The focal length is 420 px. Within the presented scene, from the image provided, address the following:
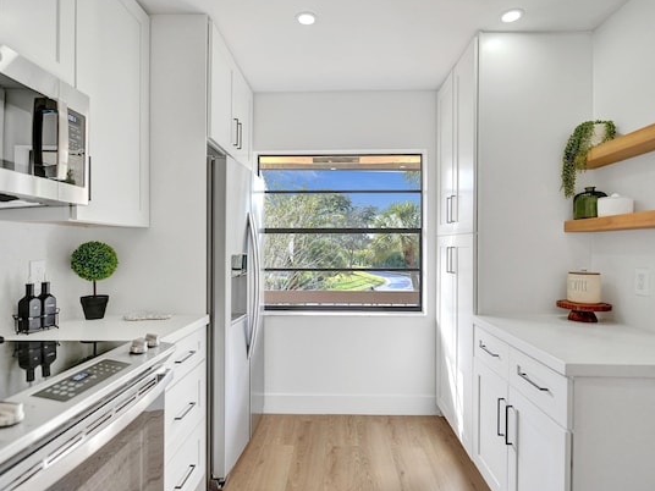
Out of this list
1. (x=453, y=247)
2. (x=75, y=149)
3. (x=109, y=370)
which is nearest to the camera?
(x=109, y=370)

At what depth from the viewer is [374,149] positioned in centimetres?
334

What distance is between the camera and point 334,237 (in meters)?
3.50

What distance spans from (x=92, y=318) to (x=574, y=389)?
2116 millimetres

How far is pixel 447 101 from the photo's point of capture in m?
2.96

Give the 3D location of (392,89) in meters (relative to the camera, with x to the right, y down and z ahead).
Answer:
(0.52, -1.23, 3.29)

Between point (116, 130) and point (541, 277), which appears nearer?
point (116, 130)

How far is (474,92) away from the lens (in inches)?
94.1

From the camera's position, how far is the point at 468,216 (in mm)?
2461

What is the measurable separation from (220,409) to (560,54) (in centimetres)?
275

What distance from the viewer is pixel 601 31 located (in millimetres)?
2267

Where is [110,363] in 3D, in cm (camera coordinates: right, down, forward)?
(-69, 37, 133)

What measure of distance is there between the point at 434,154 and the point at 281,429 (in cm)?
238

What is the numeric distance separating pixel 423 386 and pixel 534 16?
2578 mm

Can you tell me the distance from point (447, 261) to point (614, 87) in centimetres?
136

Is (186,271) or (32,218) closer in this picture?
(32,218)

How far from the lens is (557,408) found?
56.8 inches

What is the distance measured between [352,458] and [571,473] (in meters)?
1.47

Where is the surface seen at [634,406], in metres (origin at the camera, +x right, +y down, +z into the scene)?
(1.04, 0.55, 1.40)

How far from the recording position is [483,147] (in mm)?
2367

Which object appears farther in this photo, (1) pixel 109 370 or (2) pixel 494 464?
(2) pixel 494 464

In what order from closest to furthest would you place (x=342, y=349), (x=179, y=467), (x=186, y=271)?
(x=179, y=467)
(x=186, y=271)
(x=342, y=349)

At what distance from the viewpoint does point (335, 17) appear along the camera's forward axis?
2263mm
